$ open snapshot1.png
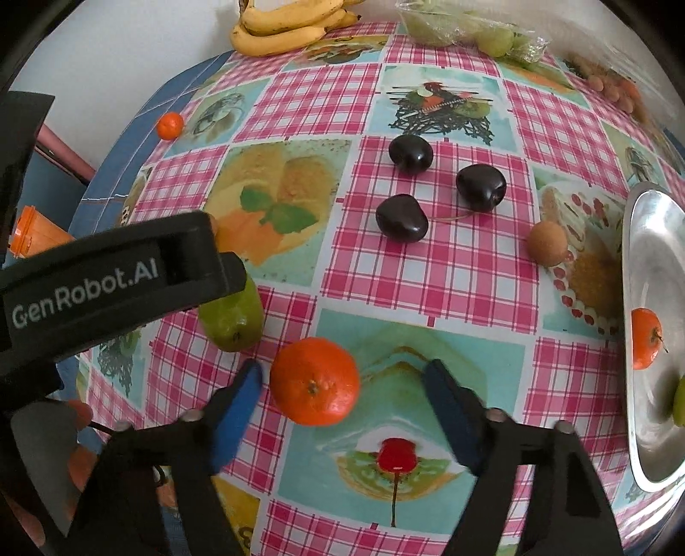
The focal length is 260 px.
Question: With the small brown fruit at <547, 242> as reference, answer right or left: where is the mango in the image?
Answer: left

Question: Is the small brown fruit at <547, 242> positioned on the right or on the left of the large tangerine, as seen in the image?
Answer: right

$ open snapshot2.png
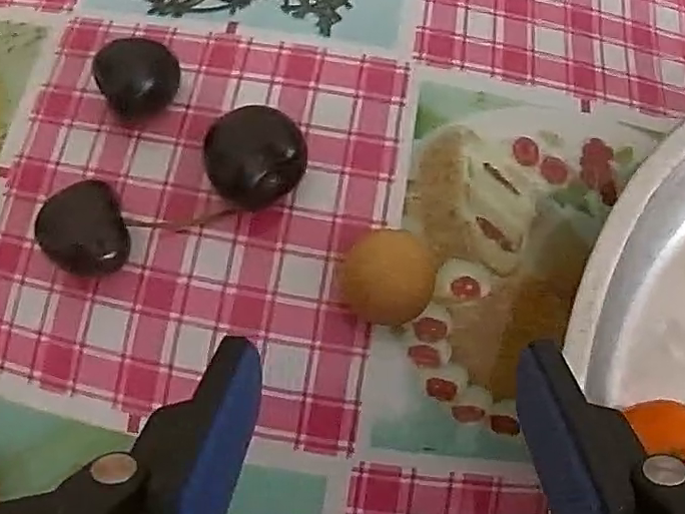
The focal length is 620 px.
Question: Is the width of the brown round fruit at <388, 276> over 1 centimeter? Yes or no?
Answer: yes

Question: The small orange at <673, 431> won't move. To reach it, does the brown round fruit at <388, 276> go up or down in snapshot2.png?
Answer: down

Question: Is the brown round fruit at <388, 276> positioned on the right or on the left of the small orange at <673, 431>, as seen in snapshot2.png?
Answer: left

